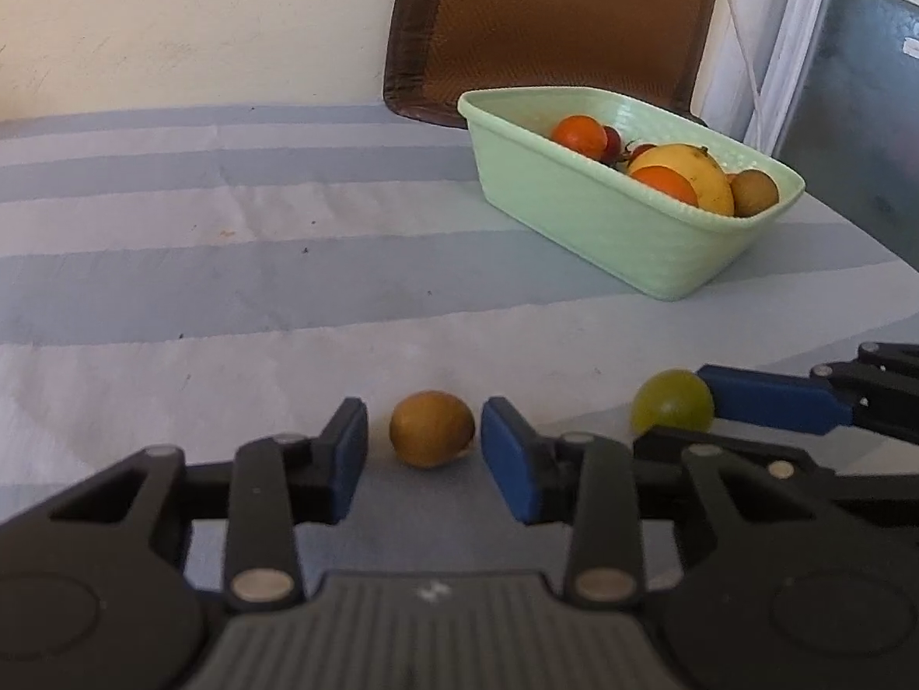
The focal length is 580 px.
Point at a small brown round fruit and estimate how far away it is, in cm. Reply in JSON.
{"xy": [431, 428], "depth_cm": 15.2}
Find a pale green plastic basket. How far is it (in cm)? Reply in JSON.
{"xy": [614, 225], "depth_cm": 25.5}
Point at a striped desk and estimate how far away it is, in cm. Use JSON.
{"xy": [107, 287], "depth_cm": 20.7}
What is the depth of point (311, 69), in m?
0.47
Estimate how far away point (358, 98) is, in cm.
50.0
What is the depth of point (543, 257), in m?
0.28
